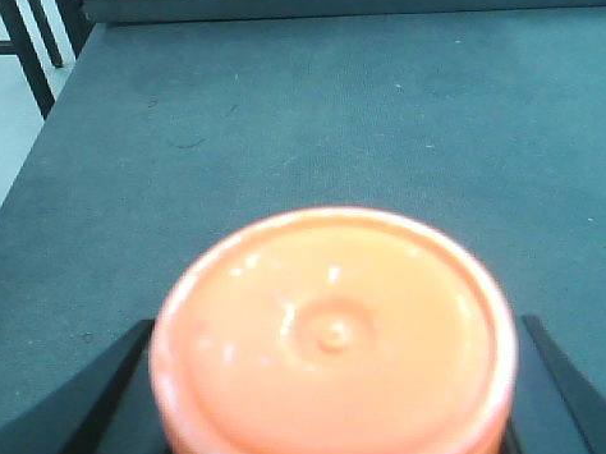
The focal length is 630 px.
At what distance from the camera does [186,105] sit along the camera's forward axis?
73.1 cm

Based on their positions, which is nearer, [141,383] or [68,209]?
[141,383]

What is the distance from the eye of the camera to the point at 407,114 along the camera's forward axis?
2.262 feet

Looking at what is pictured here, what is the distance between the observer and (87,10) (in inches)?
33.08

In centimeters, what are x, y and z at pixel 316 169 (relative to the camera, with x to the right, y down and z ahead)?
(1.4, -5.9, 63.8)

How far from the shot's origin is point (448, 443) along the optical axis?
0.075 m

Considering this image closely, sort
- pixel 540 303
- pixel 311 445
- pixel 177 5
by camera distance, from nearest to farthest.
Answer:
pixel 311 445 → pixel 540 303 → pixel 177 5

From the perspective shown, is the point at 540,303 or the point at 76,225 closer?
the point at 540,303

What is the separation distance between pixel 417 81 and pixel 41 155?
0.427m

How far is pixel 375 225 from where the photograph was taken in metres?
0.101

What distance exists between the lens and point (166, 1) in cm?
83.7

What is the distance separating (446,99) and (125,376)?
65.7 cm

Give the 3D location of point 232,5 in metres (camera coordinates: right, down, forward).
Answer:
(-0.096, -0.299, 0.840)

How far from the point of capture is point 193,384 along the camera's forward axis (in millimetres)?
84

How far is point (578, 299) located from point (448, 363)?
1.548ft

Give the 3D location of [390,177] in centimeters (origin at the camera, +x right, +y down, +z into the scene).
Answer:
(8.7, -5.0, 62.2)

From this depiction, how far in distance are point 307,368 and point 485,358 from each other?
2.3cm

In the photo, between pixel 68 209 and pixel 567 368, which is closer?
pixel 567 368

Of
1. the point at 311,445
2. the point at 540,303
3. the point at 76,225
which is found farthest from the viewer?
the point at 76,225

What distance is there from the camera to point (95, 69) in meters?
0.805

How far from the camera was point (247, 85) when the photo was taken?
75.1 centimetres

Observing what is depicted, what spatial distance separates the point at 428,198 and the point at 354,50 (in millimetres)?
280

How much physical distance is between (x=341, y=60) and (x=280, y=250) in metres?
0.708
